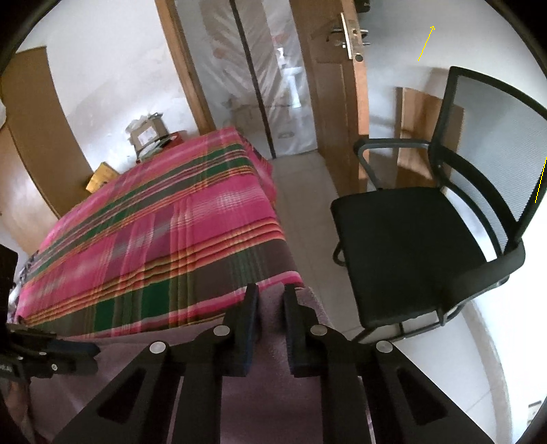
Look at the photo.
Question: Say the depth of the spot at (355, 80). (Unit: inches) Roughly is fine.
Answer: 20

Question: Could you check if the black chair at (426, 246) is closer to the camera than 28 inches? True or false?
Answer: True.

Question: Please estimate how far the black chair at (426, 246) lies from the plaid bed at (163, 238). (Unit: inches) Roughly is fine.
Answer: 23

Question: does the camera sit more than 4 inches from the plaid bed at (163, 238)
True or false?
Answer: True.

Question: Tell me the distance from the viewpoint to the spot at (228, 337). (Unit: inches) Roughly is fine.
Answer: 3

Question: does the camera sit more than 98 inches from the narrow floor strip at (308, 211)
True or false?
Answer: False.

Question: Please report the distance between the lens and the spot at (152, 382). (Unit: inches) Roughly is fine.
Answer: 2

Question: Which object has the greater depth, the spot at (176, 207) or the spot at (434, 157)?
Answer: spot at (434, 157)

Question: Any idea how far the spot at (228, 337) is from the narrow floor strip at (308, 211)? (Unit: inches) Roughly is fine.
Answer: 47

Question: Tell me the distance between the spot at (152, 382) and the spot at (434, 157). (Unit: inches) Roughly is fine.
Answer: 31

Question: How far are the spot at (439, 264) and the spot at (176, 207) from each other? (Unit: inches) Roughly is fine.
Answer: 23

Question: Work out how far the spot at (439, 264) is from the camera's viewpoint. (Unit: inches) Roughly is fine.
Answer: 16

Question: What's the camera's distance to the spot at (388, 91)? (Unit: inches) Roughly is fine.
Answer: 28

